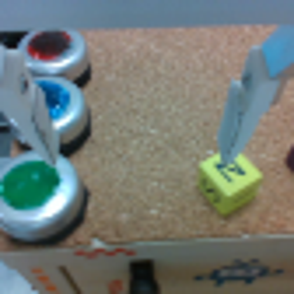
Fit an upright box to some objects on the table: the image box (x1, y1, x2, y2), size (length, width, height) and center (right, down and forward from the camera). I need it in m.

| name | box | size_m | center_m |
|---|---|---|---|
| yellow cube | [200, 154, 262, 217] | [0.038, 0.036, 0.035] | [0.065, 0.029, 0.295] |

